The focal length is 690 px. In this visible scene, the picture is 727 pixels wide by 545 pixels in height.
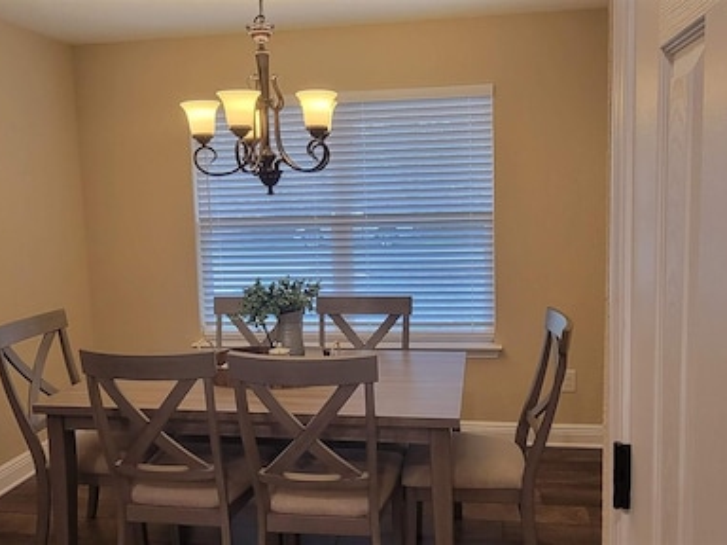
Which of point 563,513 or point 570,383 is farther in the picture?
point 570,383

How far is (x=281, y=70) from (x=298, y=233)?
90 cm

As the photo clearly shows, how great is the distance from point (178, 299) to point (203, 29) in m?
1.51

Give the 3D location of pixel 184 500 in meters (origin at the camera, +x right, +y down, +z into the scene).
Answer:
(-0.59, 0.75, 2.26)

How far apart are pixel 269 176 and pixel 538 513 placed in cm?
186

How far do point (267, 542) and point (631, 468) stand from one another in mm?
1533

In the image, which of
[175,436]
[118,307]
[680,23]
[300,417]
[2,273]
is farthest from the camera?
[118,307]

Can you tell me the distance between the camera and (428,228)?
381 cm

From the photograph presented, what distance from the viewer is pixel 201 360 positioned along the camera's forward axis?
2054mm

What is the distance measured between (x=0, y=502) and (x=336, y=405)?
220cm

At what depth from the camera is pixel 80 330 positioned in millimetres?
4047

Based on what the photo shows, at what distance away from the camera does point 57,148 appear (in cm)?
383

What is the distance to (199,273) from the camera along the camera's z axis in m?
4.01

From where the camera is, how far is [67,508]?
8.01 feet

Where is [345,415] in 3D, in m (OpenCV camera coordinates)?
(-0.06, 0.44, 2.14)

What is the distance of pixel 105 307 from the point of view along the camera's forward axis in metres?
4.11

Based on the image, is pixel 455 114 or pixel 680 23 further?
pixel 455 114

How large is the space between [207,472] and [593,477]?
204 centimetres

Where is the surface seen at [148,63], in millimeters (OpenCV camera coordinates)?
(-1201, -1169, 3861)

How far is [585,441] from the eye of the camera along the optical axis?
3.77 meters

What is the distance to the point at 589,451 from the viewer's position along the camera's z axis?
12.2ft

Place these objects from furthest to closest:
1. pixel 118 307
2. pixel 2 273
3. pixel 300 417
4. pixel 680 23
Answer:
pixel 118 307 > pixel 2 273 > pixel 300 417 > pixel 680 23
